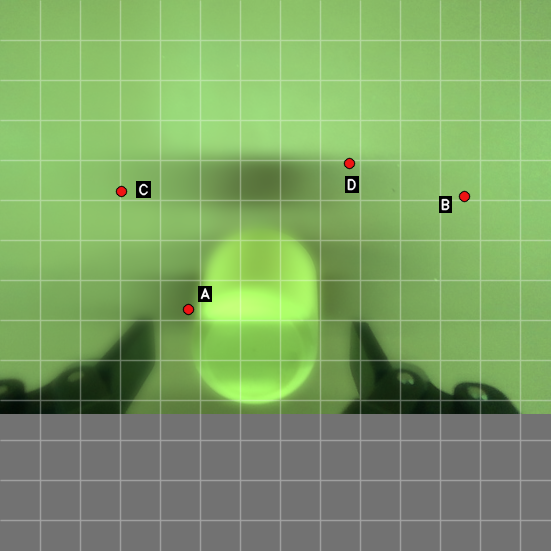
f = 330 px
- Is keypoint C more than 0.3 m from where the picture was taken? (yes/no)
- no
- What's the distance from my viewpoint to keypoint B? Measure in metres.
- It's 0.221 m away.
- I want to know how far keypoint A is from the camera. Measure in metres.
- 0.229 m.
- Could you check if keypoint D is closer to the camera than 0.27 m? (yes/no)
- yes
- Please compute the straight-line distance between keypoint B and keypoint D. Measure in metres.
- It comes to 0.081 m.
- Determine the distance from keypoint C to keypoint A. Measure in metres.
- The distance is about 0.091 m.
